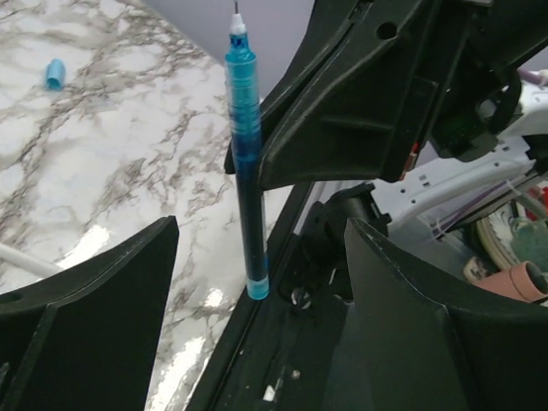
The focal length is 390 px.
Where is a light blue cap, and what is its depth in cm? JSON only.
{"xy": [55, 71], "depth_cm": 50.3}
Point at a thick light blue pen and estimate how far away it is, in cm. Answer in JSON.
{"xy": [243, 98], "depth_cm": 11.3}
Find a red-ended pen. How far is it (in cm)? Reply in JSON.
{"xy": [36, 266], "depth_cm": 38.1}
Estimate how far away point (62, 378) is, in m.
0.072
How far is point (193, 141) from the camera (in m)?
0.598
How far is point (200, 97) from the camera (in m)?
0.662
